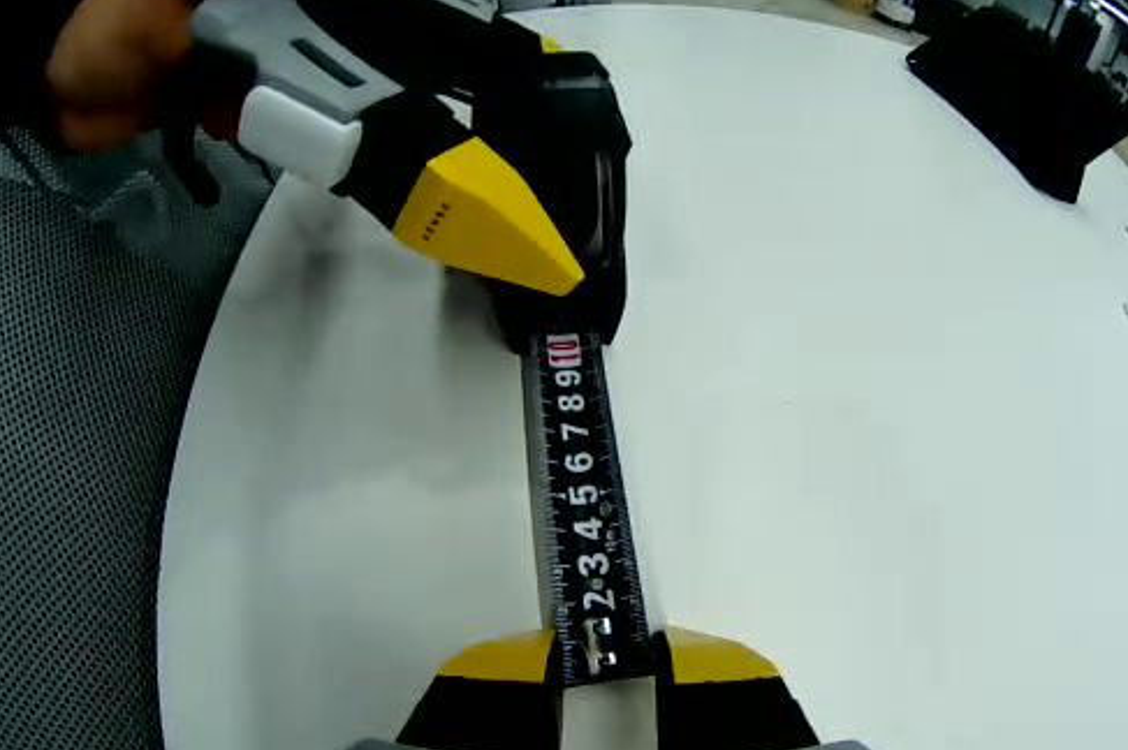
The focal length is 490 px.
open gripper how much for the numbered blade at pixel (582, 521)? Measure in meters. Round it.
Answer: 0.02 m
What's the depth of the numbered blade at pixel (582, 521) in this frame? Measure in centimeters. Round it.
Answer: 12 cm
